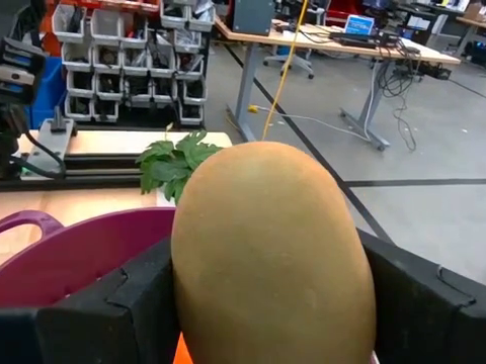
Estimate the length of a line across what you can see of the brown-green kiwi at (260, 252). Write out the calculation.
Actual span ~ 4.8 cm
Endpoints: (171, 252), (365, 252)
Apparent span = 365 - 171 = 194 px
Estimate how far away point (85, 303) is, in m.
0.059
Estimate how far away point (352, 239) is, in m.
0.080
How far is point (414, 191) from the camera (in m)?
2.303
